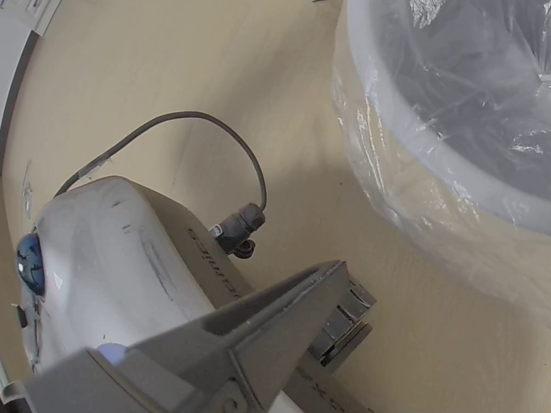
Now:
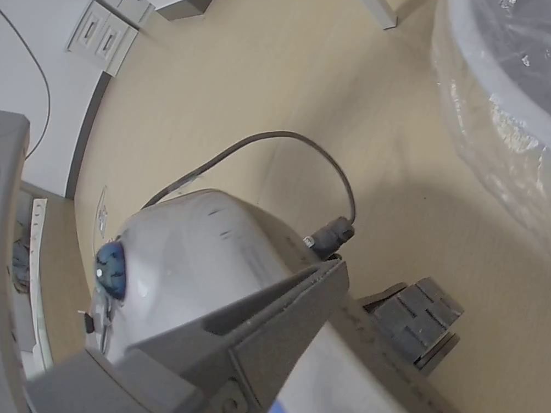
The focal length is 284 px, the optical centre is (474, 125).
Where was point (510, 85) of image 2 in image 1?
[392, 94]
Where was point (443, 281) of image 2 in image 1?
[357, 269]
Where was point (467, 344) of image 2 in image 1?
[379, 333]
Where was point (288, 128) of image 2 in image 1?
[201, 108]
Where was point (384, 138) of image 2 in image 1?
[302, 119]
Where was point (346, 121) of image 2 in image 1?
[265, 98]
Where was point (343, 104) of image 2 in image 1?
[263, 80]
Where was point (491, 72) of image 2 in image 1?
[374, 77]
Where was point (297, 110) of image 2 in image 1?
[215, 85]
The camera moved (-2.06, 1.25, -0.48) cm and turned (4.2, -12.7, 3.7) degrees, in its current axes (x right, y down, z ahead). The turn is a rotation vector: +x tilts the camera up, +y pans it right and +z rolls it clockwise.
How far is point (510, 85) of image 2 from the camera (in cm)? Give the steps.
In image 1: (392, 94)
Lens distortion: small
Corrected for the turn = (392, 94) rotated by (-4.2, 12.7, -3.7) degrees = (456, 119)
Disparity in x = 456 - 510 = -54 px
Pixels from centre = 456 - 474 = -18 px
Depth = (focal length * move right - pixels from centre * move ahead) / disparity = (284 * (-2.06) - (-18) * (-0.48)) / (-54) = (-585.04 - 8.64) / (-54) = -593.68 / (-54) = 11.0 cm
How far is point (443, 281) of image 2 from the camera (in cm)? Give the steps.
In image 1: (357, 269)
Lens distortion: too large to triangulate
Depth by eye ~ 30.4 cm
